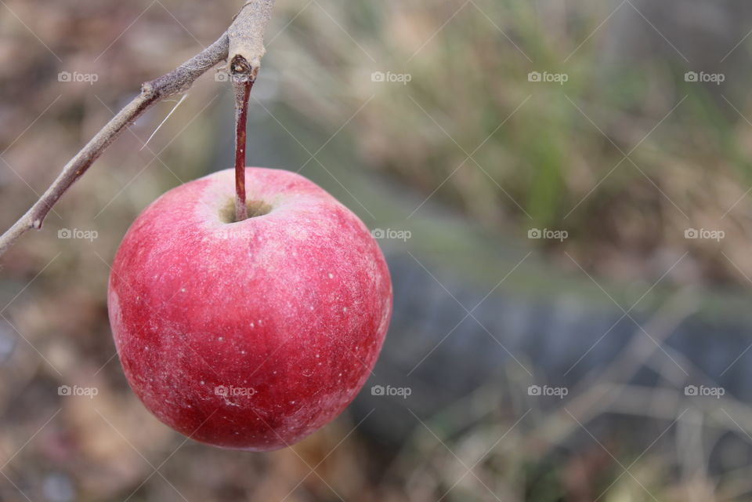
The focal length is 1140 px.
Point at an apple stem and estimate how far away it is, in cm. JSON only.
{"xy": [240, 128], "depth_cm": 27.0}
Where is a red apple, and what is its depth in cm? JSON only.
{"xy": [248, 309], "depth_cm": 27.7}
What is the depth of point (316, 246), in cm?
28.5
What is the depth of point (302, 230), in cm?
28.7
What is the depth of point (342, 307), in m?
0.29
